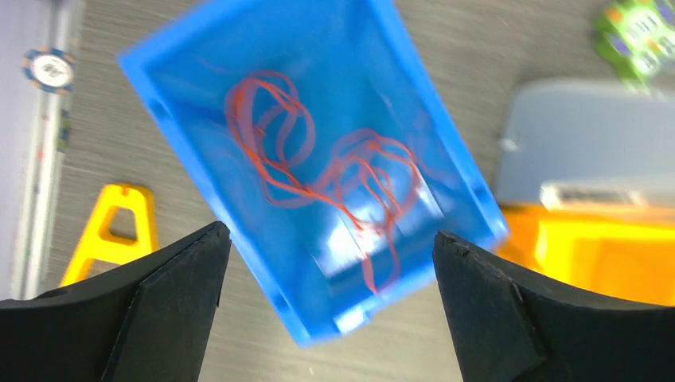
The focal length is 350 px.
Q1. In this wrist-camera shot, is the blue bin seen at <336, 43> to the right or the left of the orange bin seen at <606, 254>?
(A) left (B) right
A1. A

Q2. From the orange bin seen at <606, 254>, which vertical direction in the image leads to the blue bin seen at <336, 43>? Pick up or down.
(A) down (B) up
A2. B

